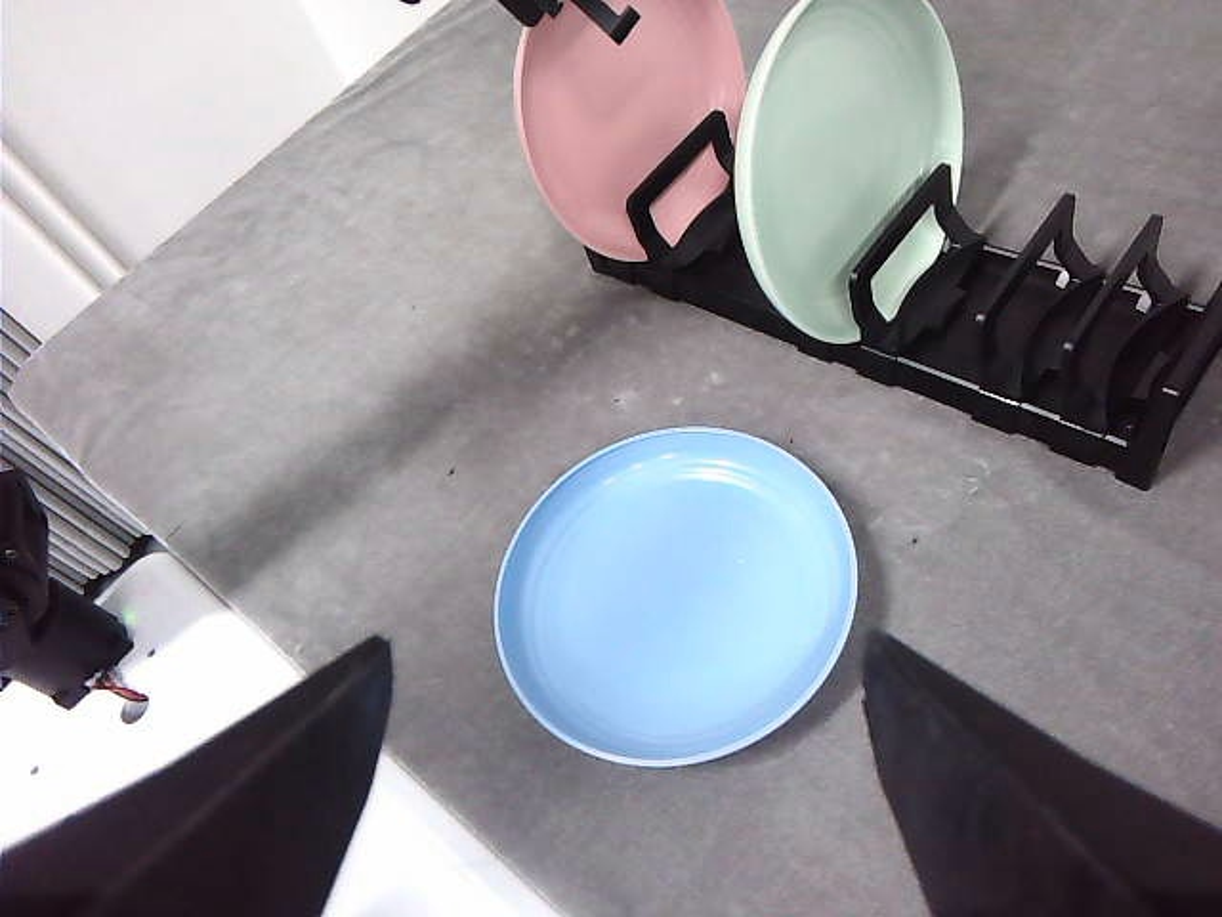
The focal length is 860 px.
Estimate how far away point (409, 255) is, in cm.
73.7
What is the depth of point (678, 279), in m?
0.60
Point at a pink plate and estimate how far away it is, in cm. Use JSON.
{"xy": [604, 106], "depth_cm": 57.8}
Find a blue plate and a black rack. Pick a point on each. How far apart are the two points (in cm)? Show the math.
Blue plate: at (676, 587), depth ≈ 47.7 cm
Black rack: at (1075, 358), depth ≈ 43.1 cm
Gap in the image plane ≈ 23.1 cm
Depth gap = 47.7 − 43.1 = 4.6 cm
Total distance = √(gap in the image plane² + depth gap²) = √(23.1² + 4.6²) = 23.6 cm
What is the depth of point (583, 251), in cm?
67.7
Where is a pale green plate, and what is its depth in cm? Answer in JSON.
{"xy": [854, 104], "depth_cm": 48.8}
